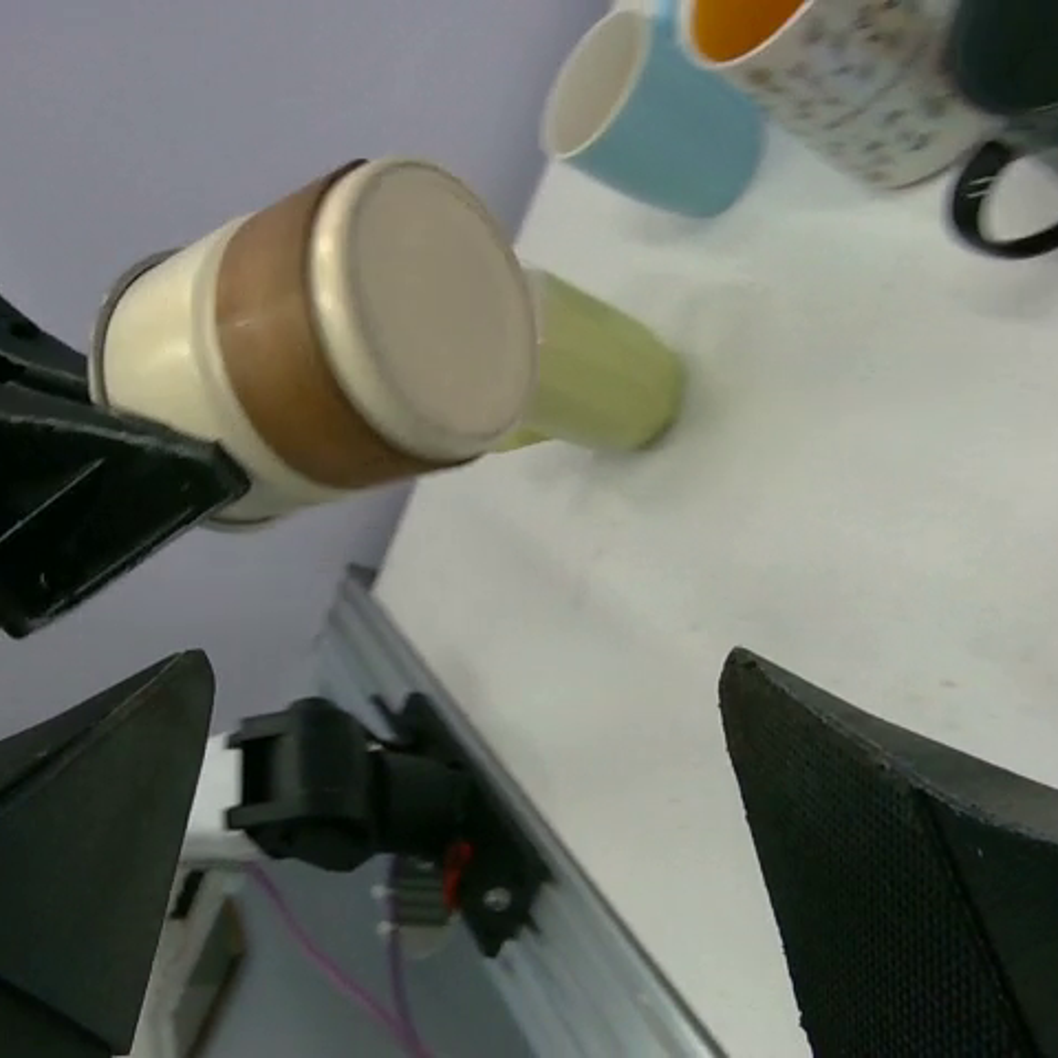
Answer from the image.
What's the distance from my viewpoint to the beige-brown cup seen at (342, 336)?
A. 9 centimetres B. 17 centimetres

B

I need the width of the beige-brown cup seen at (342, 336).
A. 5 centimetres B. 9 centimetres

B

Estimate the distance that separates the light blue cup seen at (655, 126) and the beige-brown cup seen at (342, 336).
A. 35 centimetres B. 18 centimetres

A

